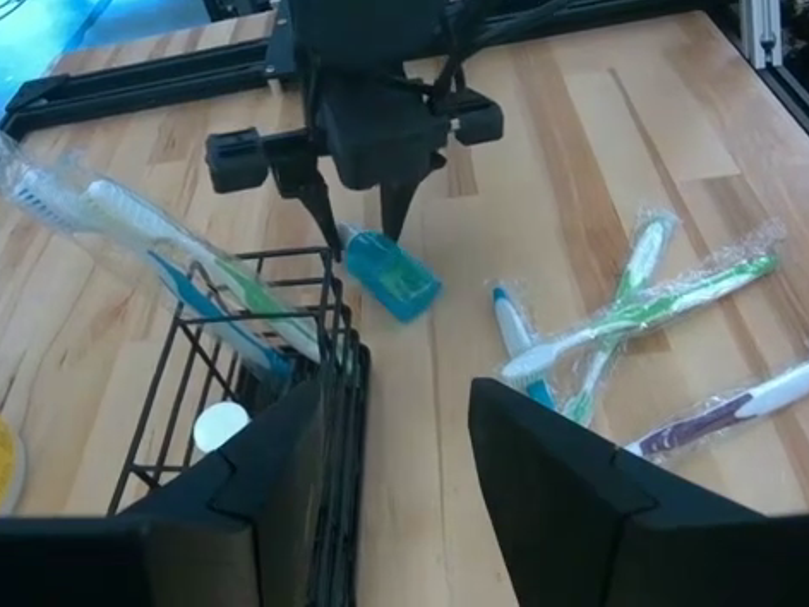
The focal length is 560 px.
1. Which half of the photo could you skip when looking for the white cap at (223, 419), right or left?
Right.
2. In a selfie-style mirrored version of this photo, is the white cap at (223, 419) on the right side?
Yes.
